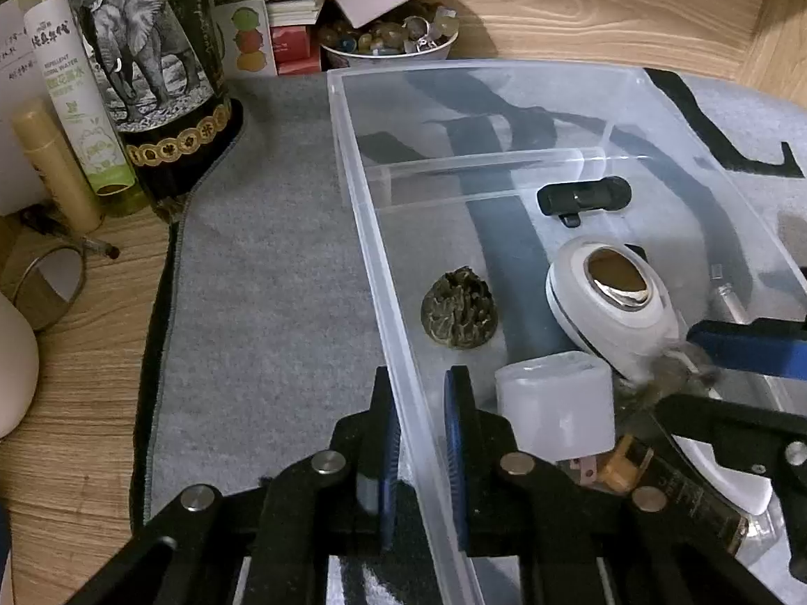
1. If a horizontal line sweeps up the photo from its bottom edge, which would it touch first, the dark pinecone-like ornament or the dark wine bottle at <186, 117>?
the dark pinecone-like ornament
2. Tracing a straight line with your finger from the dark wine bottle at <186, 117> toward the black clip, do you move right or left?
right
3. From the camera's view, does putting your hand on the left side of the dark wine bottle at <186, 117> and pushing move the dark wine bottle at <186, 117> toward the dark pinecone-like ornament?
yes
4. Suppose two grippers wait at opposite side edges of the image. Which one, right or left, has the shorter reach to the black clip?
right
